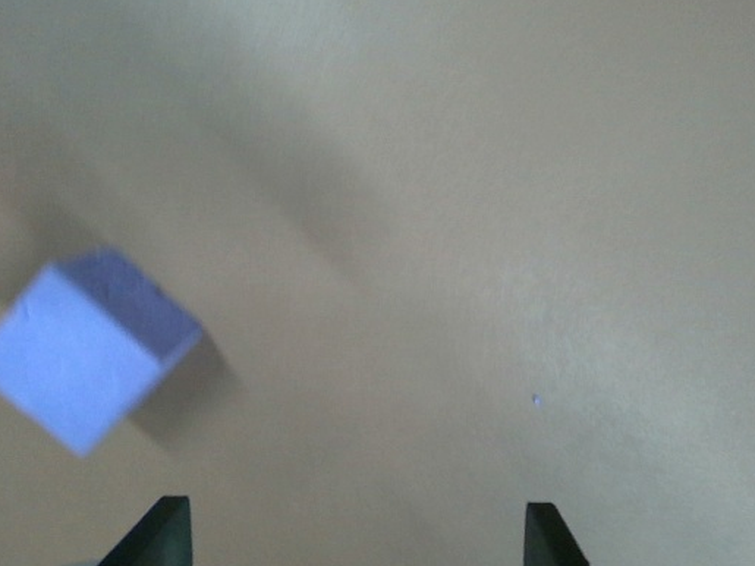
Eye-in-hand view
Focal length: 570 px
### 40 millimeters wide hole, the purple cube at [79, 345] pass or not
No.

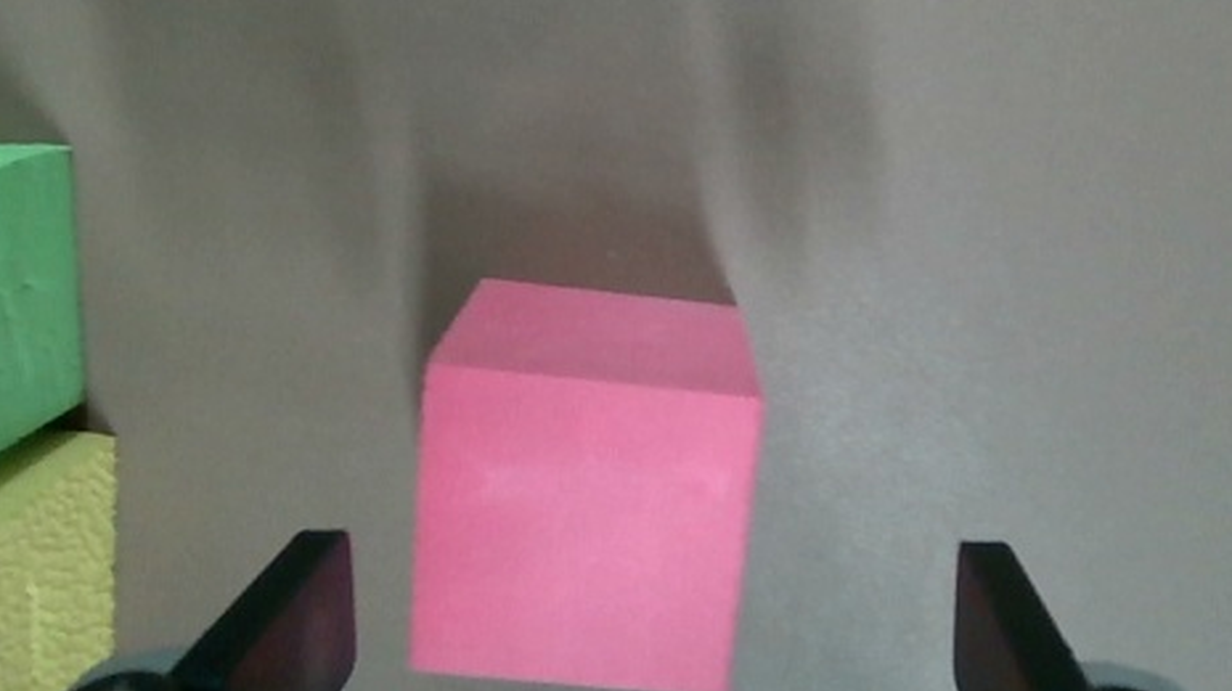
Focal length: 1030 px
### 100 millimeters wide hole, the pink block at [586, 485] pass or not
Yes.

